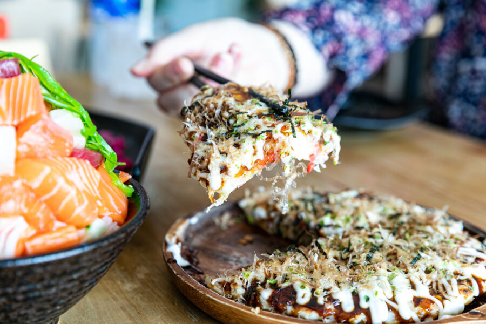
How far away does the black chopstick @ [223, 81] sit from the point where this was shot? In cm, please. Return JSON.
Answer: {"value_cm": 44.7}
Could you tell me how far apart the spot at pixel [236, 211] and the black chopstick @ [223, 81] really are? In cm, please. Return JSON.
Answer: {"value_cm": 9.8}
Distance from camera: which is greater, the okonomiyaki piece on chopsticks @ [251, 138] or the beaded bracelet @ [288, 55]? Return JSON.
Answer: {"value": "beaded bracelet"}
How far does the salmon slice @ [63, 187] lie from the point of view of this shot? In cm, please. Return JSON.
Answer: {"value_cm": 32.0}
